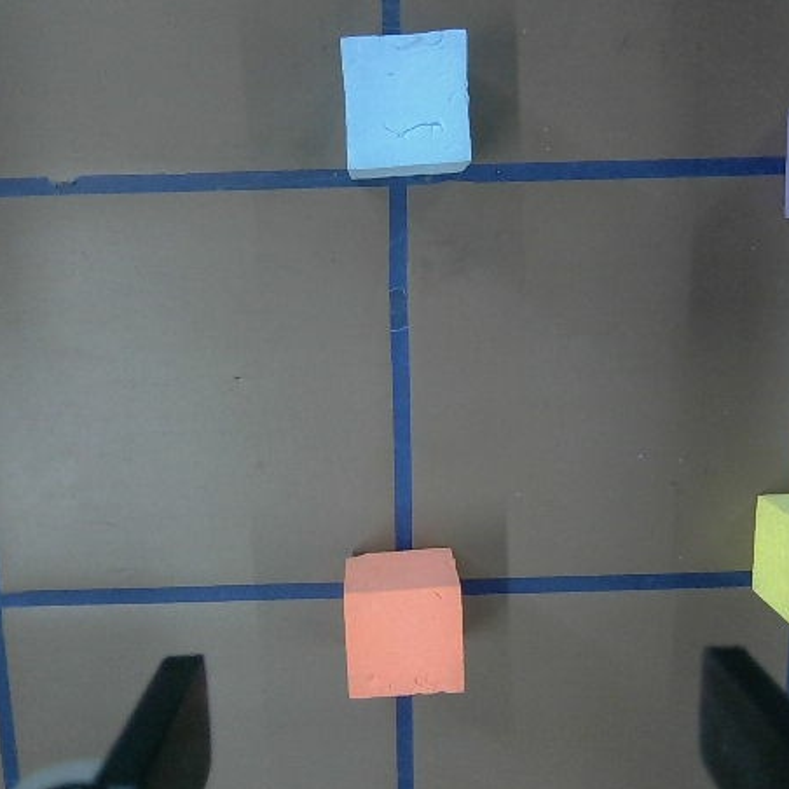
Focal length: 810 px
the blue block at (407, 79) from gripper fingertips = 29.3 centimeters.
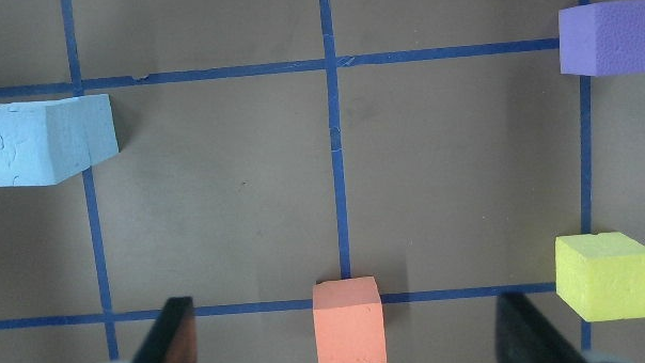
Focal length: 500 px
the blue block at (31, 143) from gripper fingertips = 30.0 centimeters.
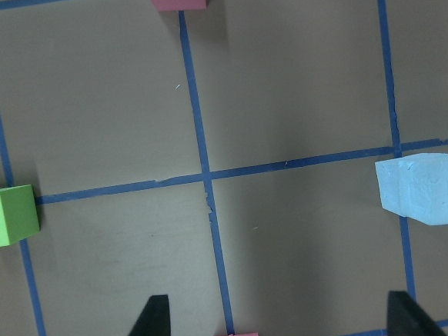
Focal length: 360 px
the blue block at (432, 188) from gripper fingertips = 23.8 centimeters.
